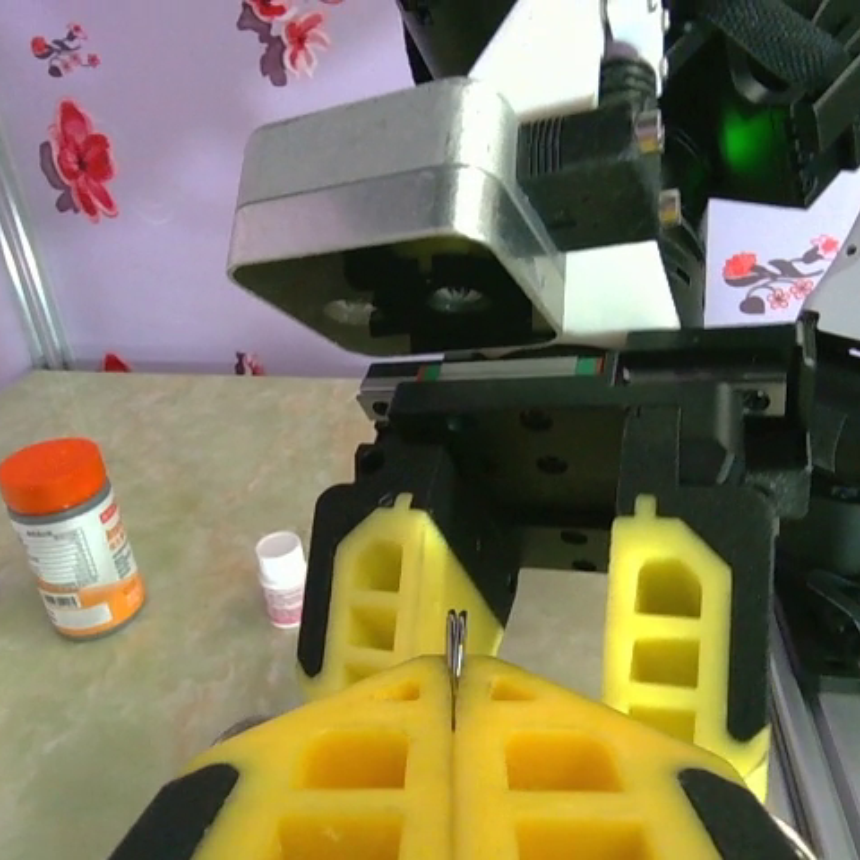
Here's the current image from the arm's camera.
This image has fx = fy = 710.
So that the arms' paths don't cross, which object should the right-hand arm in the image handle, the small white cap at [280, 556] or the orange-capped bottle at [58, 493]?
a) the orange-capped bottle
b) the small white cap
Answer: b
As the camera sees it, on which side, right or left, is the small white cap at [280, 556] free to be touched without a sideways swipe also catching the orange-capped bottle at [58, 493]?
a) left
b) right
Answer: b
